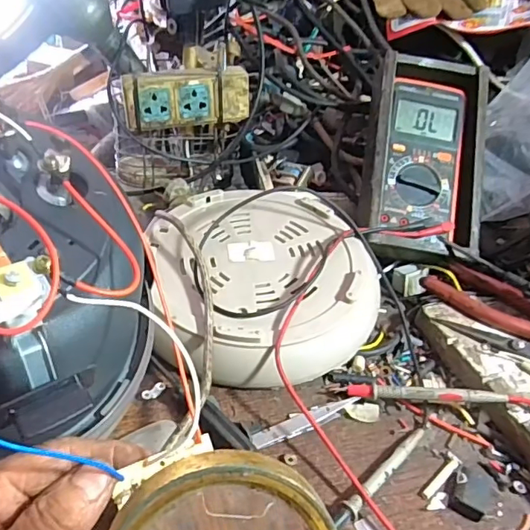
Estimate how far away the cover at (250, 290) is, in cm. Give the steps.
Opposite edges: (160, 286), (381, 286)
Real size ≈ 19.5 cm
Size in pixels = 381 − 160 = 221 px
Focal length ≈ 520 px
Distance = focal length × real size ÷ size in pixels = 520 × 19.5 ÷ 221 = 45.9 cm
